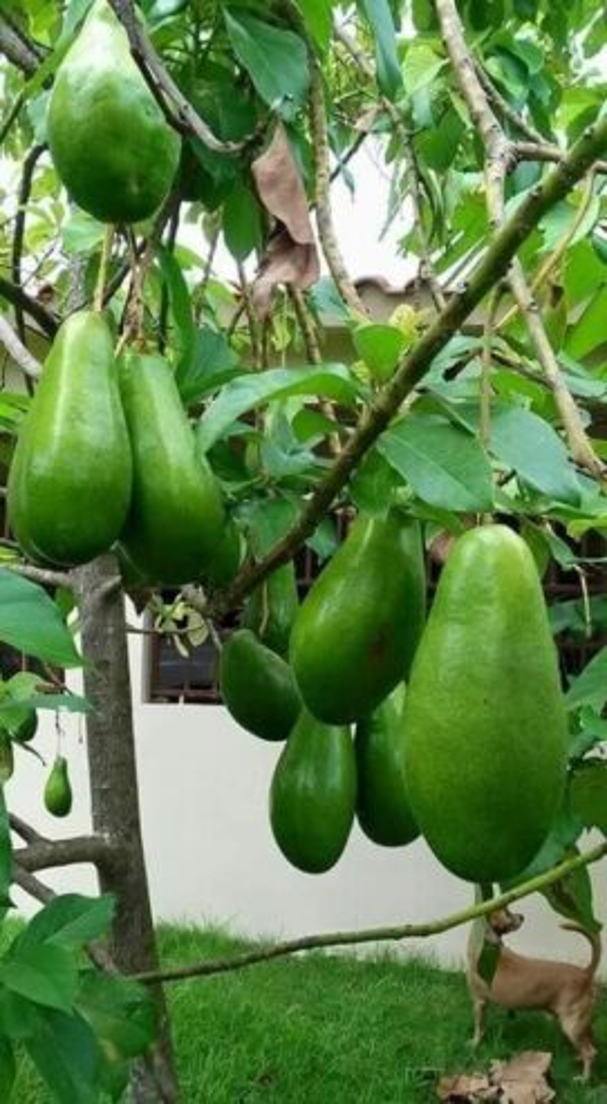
**What is the longest measurement of the green avocado seen at (484, 713) in m? Leave out the unit.**
0.20

**Any idea how wide the green avocado seen at (484, 713) is in m? Leave out the unit.**
0.09

**What size is the dry brown leaf seen at (287, 222) along its longest edge in m? Leave out the unit.**
0.14

